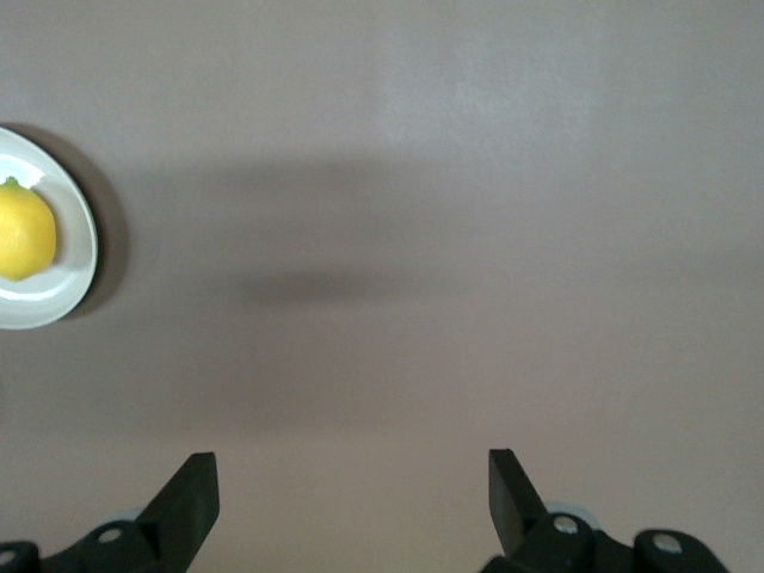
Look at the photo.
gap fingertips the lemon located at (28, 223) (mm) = 413
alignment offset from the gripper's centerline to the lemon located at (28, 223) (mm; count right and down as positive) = (-307, -88)
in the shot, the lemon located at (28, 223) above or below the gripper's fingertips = above
